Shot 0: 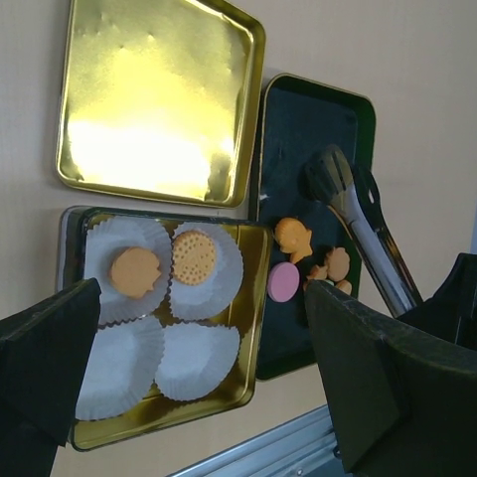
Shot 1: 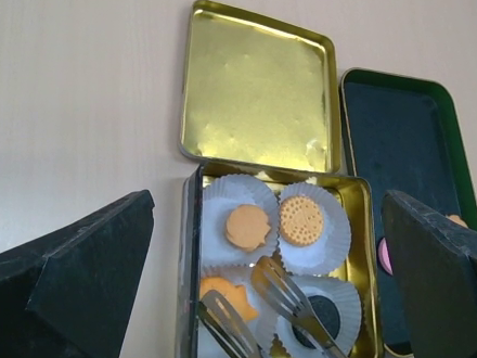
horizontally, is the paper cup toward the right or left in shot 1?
right

